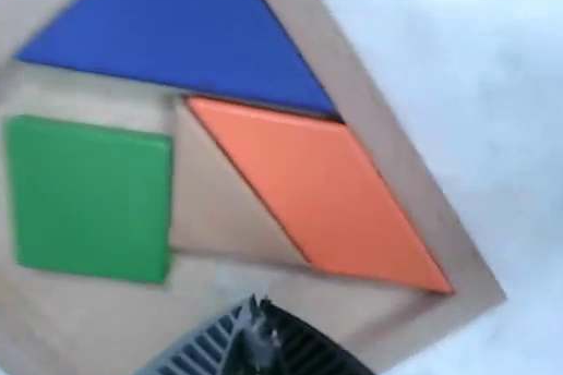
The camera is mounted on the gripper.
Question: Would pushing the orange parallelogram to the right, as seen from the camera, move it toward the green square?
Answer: No.

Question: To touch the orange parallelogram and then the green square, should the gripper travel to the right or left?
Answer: Left.

